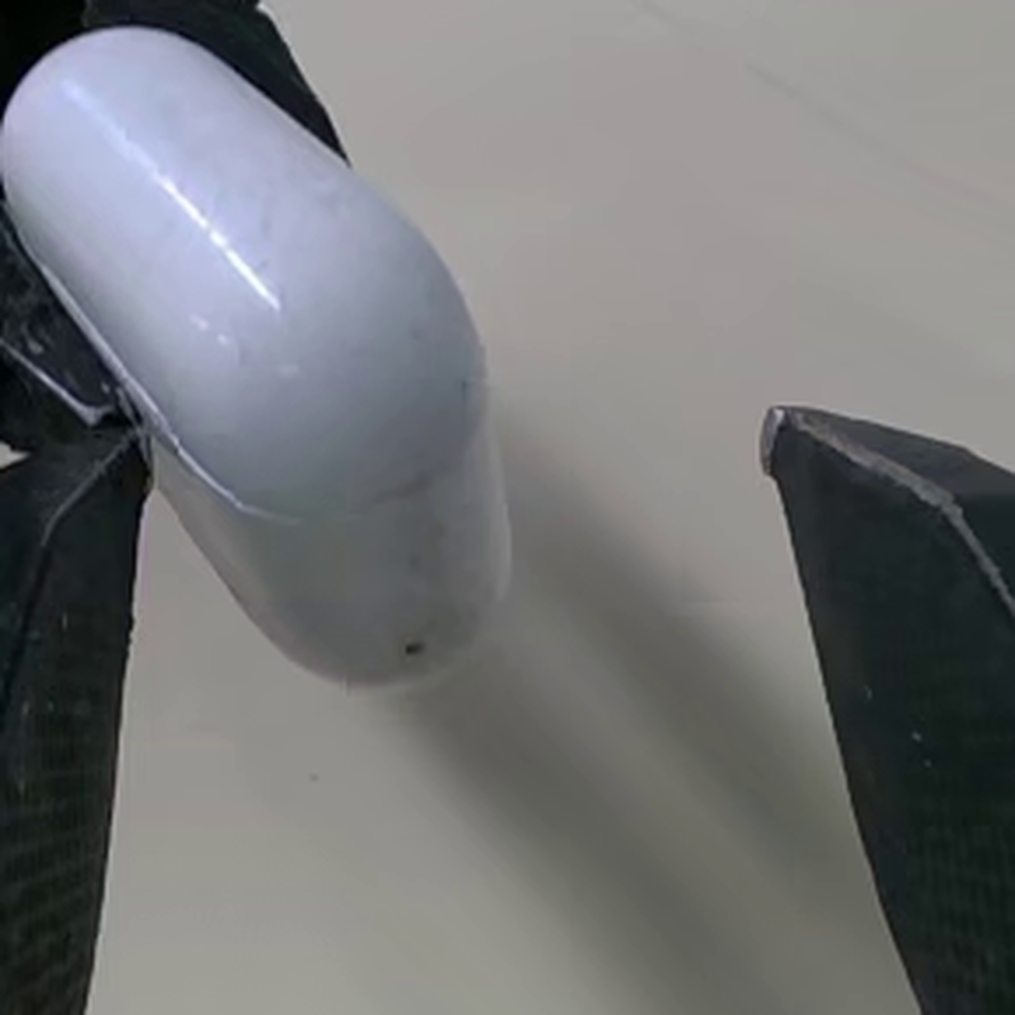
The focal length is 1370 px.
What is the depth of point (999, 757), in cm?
6.9
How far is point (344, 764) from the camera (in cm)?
27.1
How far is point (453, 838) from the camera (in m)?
0.253
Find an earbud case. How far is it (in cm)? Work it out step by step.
Position in the image: (246, 344)
Endpoints: (145, 416), (435, 253)
Size in pixels = sqrt((435 - 145)^2 + (416 - 253)^2) = 333 px
Real size ≈ 2.2 cm
Distance from the camera = focal length * real size / size in pixels = 1370 * 2.2 / 333 = 9.1 cm
